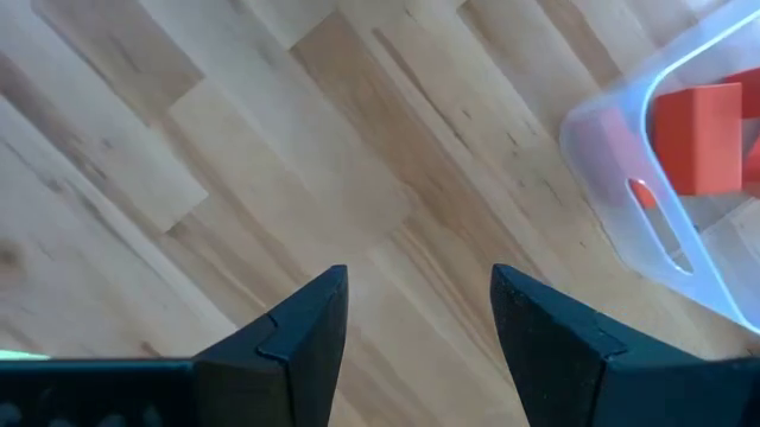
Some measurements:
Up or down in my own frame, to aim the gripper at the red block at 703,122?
up
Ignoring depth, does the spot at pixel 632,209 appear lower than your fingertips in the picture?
no
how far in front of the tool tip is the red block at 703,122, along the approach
~12.4 cm
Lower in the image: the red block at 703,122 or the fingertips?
the fingertips
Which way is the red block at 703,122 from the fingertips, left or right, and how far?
right by 16.8 cm
